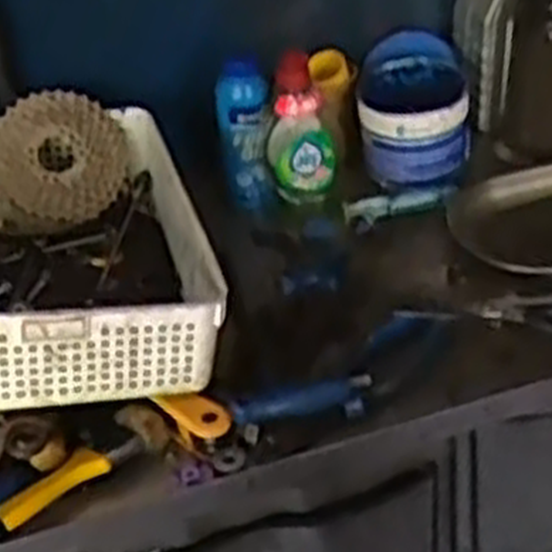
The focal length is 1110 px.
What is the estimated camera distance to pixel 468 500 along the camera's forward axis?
0.90 meters

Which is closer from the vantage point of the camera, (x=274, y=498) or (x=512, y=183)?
(x=274, y=498)

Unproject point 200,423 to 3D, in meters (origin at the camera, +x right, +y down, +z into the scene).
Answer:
(-0.054, 0.106, 0.795)

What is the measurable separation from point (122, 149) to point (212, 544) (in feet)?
1.25

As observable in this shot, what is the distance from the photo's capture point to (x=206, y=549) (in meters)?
0.81

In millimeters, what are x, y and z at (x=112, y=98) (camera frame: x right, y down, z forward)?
(-149, -161, 1004)

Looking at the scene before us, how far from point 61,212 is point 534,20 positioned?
457 millimetres

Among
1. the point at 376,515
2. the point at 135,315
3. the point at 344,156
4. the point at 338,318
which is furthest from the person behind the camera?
the point at 344,156

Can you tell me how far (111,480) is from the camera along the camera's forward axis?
782mm

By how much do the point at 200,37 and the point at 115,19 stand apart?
0.270 feet

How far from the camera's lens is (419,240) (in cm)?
97.2

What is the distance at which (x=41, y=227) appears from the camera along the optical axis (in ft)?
3.21

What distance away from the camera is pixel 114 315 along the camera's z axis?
2.430ft

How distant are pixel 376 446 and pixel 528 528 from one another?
0.21 meters

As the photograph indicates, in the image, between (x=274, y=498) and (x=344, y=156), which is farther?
(x=344, y=156)

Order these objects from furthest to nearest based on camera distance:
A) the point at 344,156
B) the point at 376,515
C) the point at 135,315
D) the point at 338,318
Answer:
the point at 344,156
the point at 338,318
the point at 376,515
the point at 135,315

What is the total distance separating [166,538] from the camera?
2.582 ft

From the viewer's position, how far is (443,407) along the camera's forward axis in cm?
79.6

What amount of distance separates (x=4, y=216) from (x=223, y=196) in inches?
8.03

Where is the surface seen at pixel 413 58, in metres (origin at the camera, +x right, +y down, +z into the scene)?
(0.132, -0.208, 1.061)

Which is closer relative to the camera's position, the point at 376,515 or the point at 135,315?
the point at 135,315

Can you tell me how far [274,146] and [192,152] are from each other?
8.9cm

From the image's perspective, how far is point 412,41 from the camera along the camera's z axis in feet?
3.47
